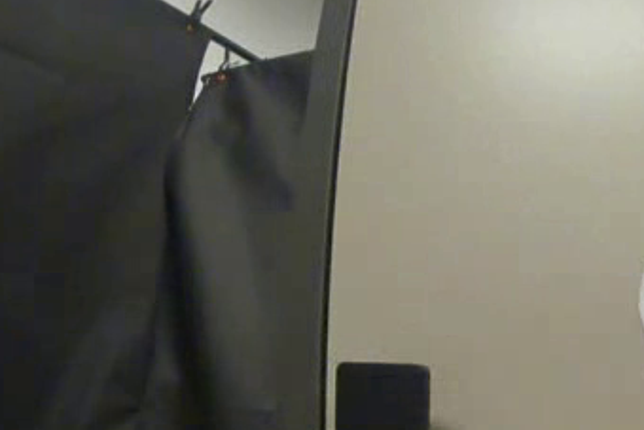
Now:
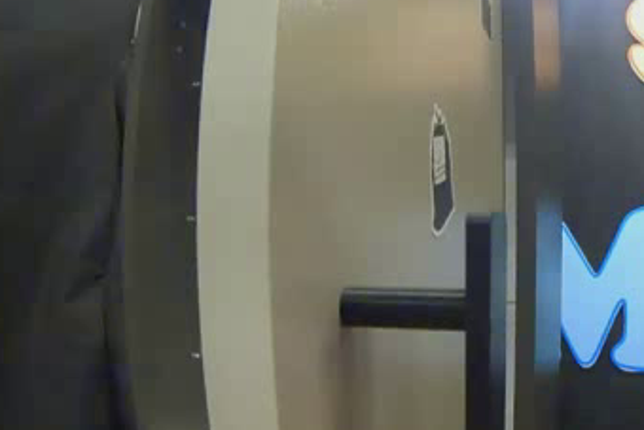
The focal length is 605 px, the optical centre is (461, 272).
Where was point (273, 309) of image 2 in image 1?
moved
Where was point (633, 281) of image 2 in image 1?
out of view
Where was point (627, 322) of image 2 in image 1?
out of view
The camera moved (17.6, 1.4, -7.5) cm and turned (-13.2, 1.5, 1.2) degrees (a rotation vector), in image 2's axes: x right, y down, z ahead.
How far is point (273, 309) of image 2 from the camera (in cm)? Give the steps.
Same point in image 1: it moved, so can't triangulate
Depth by eye ~ 10.9 cm
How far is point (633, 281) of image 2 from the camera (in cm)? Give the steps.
Same point in image 1: out of view, so can't triangulate
Depth by eye ~ 96.3 cm
